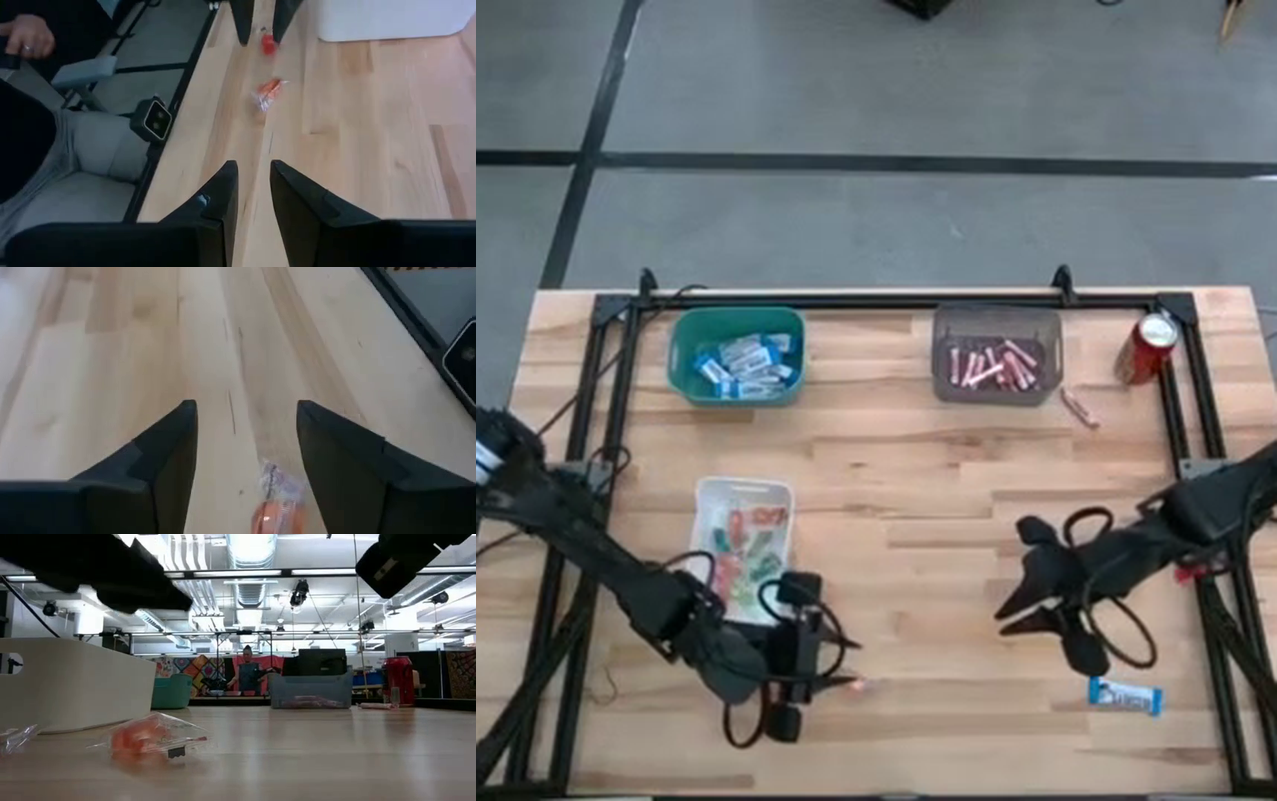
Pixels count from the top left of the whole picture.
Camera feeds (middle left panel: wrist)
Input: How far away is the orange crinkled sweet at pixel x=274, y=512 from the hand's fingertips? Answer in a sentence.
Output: The gap between the jaw tips and the orange crinkled sweet at pixel x=274, y=512 is about 0.100 m.
